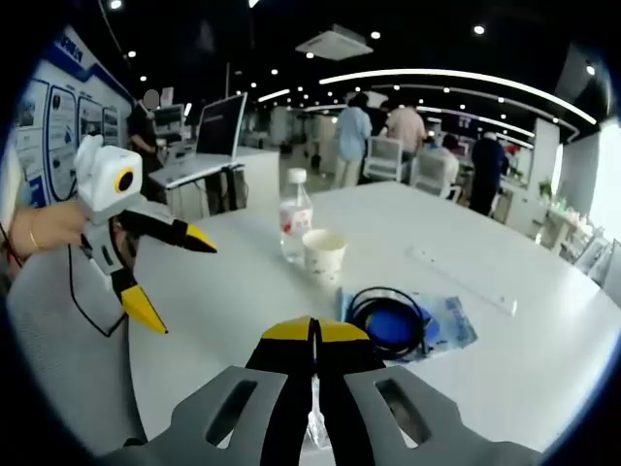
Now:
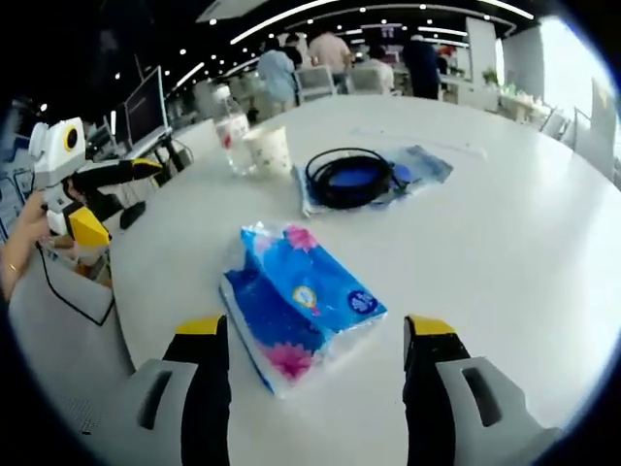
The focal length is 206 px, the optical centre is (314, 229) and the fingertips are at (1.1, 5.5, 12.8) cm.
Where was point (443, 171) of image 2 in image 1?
[468, 337]
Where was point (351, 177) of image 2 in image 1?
[387, 325]
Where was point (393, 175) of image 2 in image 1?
[423, 339]
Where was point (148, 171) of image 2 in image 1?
[200, 246]
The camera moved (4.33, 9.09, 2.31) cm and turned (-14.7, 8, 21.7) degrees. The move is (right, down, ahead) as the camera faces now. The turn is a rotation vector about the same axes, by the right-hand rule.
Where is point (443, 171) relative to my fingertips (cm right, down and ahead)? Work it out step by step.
In image 1: (468, 337)
Lens distortion: too large to triangulate
Depth by eye ≈ 23.1 cm
Right of the camera ≈ 17.5 cm
Down from the camera ≈ -7.8 cm
Offset = (right, down, depth) − fingertips = (17.5, -7.8, 23.1) − (1.1, 5.5, 12.8) = (16.4, -13.3, 10.3) cm
Is that point where the fingertips would close? no
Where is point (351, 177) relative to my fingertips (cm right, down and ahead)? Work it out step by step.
In image 1: (387, 325)
Lens distortion: too large to triangulate
Depth by eye ≈ 26.0 cm
Right of the camera ≈ 4.8 cm
Down from the camera ≈ -6.8 cm
Offset = (right, down, depth) − fingertips = (4.8, -6.8, 26.0) − (1.1, 5.5, 12.8) = (3.7, -12.3, 13.2) cm
Is that point where the fingertips would close? no
